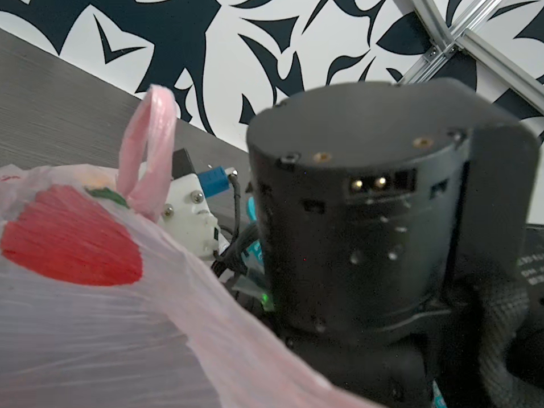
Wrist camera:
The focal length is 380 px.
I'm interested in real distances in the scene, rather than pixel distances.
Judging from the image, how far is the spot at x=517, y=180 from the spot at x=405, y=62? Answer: 91.1 cm
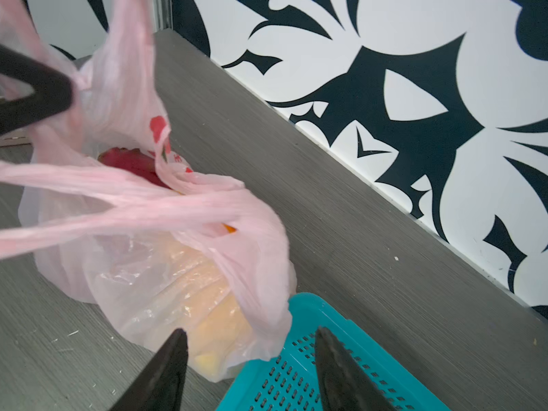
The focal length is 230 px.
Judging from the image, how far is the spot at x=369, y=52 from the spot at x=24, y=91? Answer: 46.6 cm
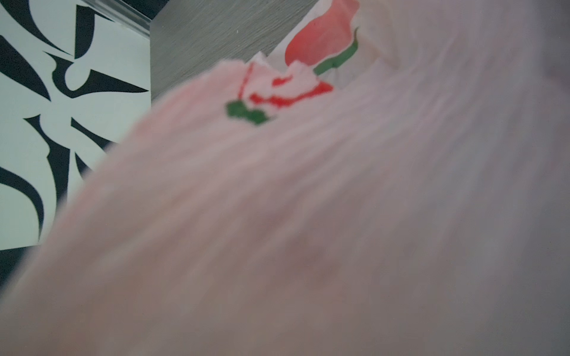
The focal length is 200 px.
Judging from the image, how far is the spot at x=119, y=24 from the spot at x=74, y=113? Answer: 23.4 cm
